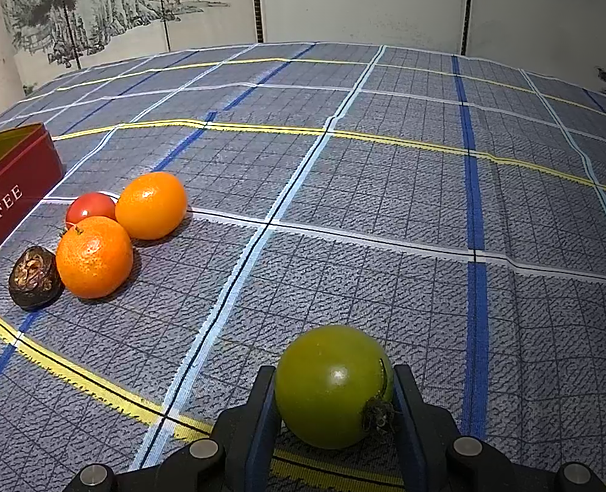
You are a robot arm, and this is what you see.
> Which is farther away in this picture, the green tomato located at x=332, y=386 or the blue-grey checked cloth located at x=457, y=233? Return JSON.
{"value": "blue-grey checked cloth"}
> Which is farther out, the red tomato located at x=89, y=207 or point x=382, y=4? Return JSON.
{"value": "point x=382, y=4"}
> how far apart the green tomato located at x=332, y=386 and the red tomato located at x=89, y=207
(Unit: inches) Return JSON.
{"value_in": 6.4}
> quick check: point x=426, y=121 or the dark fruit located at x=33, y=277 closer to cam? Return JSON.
{"value": "dark fruit located at x=33, y=277"}
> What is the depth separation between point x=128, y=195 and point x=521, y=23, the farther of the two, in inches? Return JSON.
{"value_in": 16.7}
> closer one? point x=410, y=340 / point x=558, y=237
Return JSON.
{"value": "point x=410, y=340"}
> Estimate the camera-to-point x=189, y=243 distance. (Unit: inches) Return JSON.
{"value_in": 7.3}
